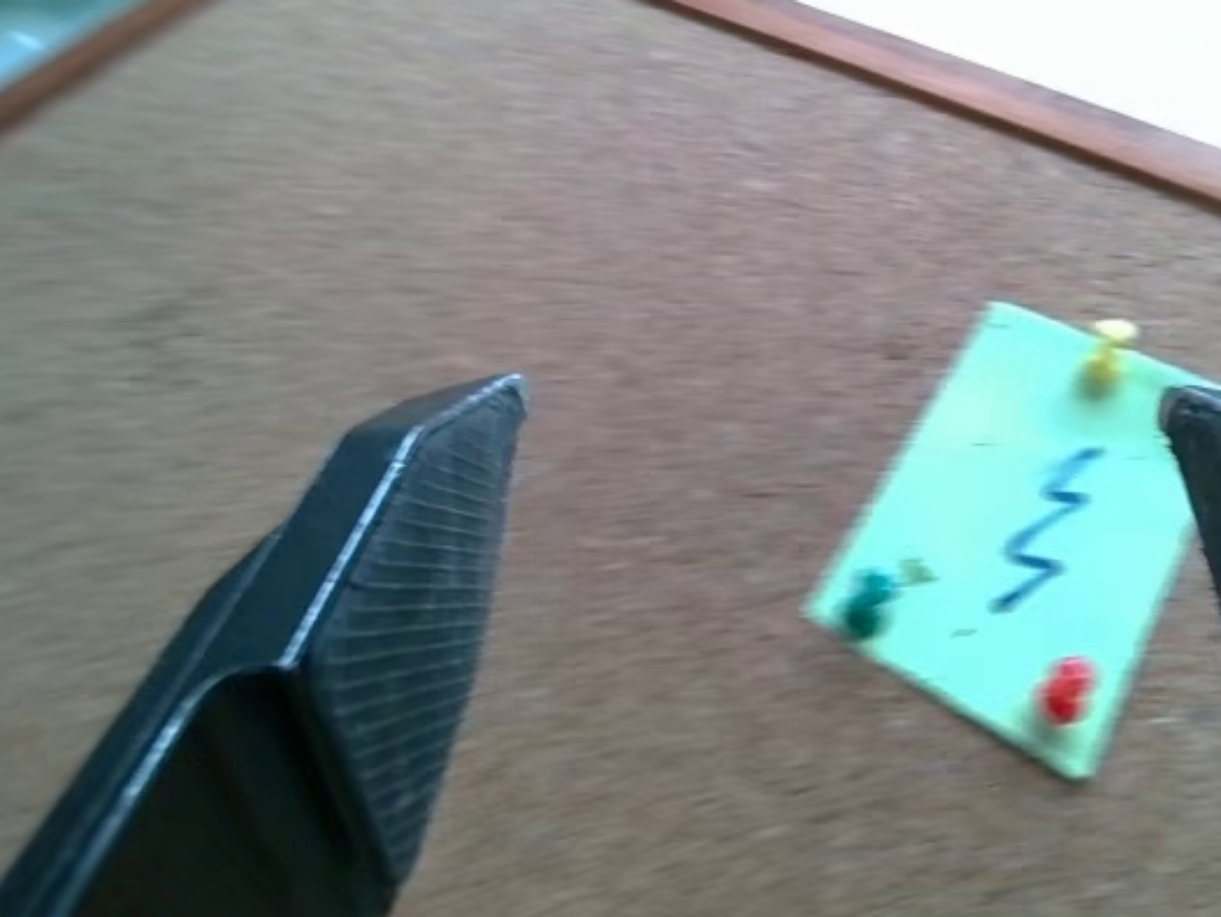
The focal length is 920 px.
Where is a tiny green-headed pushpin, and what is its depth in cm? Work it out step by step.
Location: (876, 586)
Edges: (854, 640), (880, 573)
Size in pixels = √((880 - 854)² + (640 - 573)²) = 72 px
Real size ≈ 1.2 cm
Depth = focal length · real size / size in pixels = 920 · 1.2 / 72 = 15.3 cm
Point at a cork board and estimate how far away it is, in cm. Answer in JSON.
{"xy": [428, 161], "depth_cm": 23.1}
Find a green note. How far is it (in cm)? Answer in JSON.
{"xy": [1027, 523], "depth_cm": 16.4}
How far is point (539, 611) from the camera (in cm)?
16.2
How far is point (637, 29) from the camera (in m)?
0.257
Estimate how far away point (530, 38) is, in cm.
25.8
